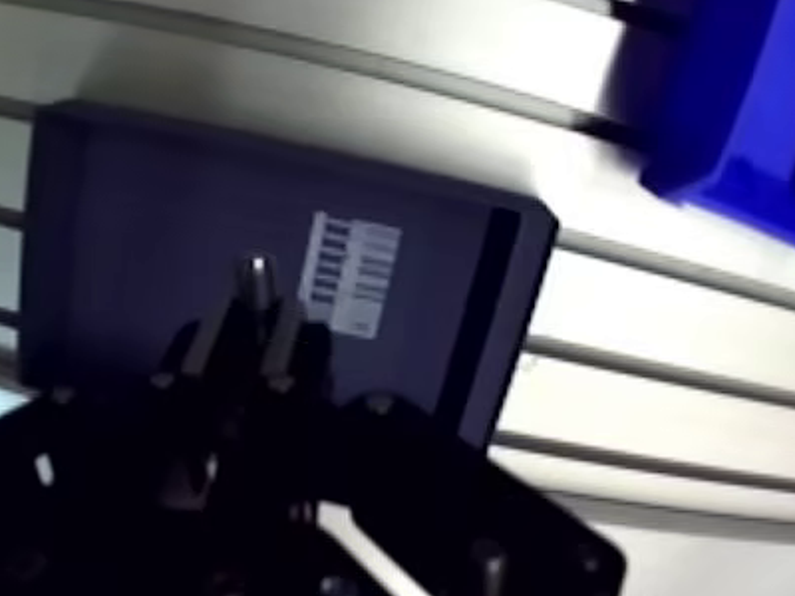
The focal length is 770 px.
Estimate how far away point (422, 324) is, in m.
0.325
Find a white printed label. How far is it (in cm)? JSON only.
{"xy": [354, 245], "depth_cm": 31.4}
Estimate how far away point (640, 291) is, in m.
0.330
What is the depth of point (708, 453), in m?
0.359
